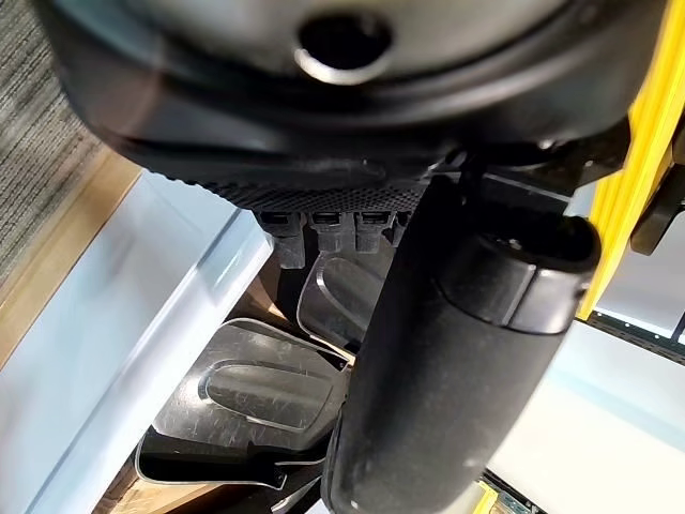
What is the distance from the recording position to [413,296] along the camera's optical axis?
6.9 centimetres

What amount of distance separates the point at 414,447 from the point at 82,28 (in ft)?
0.328

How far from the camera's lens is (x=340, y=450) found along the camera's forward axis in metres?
0.097

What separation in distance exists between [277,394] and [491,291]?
342 mm

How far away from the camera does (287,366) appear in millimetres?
351

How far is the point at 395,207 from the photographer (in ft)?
0.287

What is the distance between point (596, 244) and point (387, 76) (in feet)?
0.158

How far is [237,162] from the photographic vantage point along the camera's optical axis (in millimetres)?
61

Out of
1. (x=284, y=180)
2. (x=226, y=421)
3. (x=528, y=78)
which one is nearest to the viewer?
(x=528, y=78)

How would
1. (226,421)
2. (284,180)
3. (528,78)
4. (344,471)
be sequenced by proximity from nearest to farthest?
(528,78), (284,180), (344,471), (226,421)

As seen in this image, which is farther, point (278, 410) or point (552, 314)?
point (278, 410)

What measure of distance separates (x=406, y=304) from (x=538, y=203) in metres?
0.032

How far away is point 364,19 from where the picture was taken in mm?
41

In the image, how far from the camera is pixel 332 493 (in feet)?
0.336

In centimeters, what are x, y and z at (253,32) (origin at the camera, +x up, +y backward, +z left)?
(3.1, -4.3, 1.4)

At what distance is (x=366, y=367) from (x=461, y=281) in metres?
0.037

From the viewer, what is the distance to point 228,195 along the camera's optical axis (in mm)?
80

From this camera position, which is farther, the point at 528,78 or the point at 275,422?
the point at 275,422

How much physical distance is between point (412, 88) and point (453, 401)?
64 mm

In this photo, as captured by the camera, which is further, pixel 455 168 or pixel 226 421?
pixel 226 421

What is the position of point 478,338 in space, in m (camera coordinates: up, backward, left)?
(-0.014, -0.066, -0.024)

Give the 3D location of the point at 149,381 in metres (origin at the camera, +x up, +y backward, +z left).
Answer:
(-0.067, -0.199, 0.128)

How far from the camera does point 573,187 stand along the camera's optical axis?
0.058 meters
